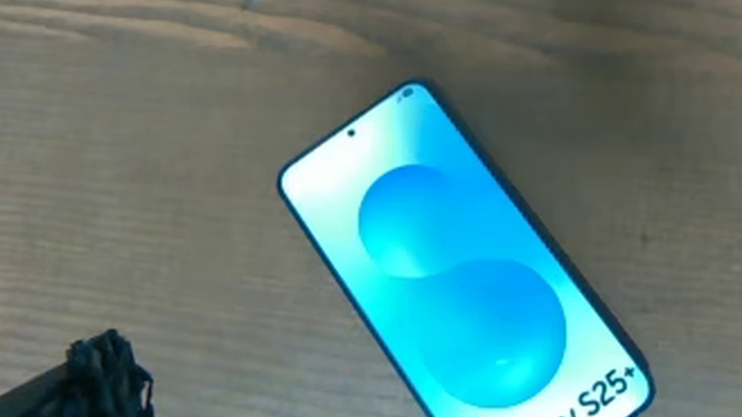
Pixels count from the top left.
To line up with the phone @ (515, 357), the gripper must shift right.
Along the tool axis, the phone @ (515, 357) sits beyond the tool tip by 13.5 centimeters.
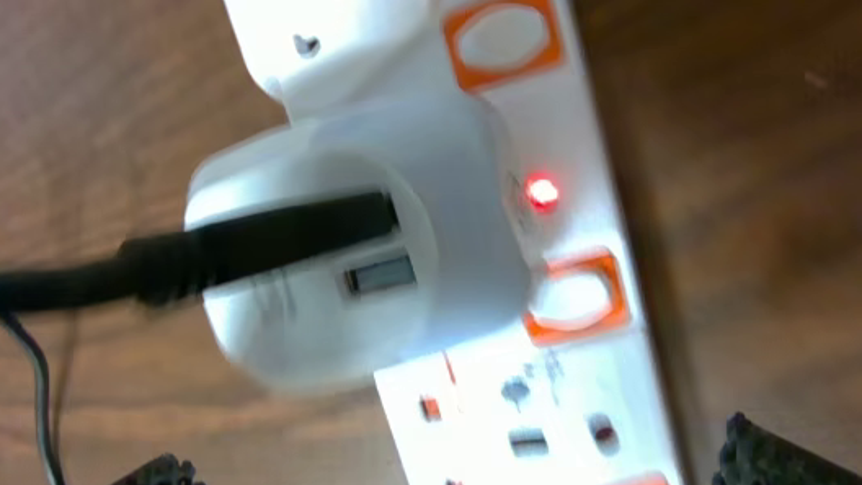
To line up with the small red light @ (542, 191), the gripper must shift right.
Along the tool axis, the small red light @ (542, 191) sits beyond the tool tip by 3.6 centimeters.
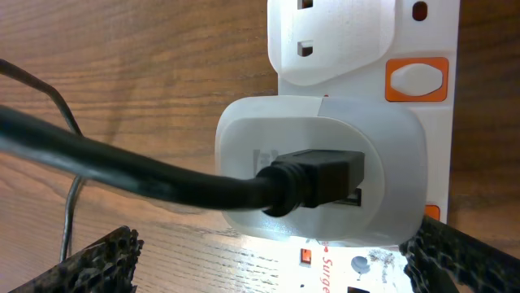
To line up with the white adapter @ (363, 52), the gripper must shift right.
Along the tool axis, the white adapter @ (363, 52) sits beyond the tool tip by 3.0 centimeters.
